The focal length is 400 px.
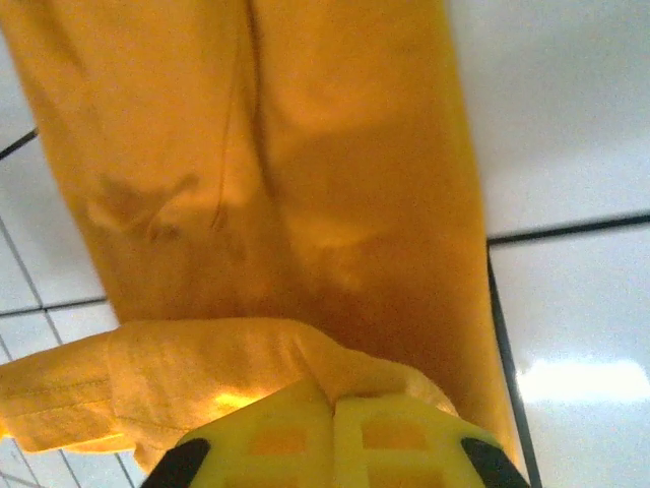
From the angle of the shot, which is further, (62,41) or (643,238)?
(62,41)

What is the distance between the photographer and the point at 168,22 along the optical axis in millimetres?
137

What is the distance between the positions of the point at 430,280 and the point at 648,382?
0.069m

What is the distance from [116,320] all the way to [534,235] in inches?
9.05

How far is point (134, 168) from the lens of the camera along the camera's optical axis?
174 millimetres

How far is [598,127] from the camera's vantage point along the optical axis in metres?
0.102

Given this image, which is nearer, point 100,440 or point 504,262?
point 504,262

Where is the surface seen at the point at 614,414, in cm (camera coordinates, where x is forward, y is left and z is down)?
(12.5, -9.1, 5.2)

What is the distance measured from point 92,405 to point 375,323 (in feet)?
0.340

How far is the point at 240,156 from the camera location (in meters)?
0.145

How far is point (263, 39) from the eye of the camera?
12.6 centimetres

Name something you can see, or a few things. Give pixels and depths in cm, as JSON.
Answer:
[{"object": "tabletop", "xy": [569, 122], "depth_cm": 10.5}, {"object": "t-shirt", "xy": [283, 153], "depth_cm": 14.0}]

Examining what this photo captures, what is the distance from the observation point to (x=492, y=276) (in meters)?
0.128

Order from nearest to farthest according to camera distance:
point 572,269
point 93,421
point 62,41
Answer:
point 572,269, point 93,421, point 62,41

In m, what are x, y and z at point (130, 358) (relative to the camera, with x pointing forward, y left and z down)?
(0.129, 0.063, 0.036)

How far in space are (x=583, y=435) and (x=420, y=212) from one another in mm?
92

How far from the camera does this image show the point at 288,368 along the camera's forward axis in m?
0.106

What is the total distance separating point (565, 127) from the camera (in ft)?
0.346
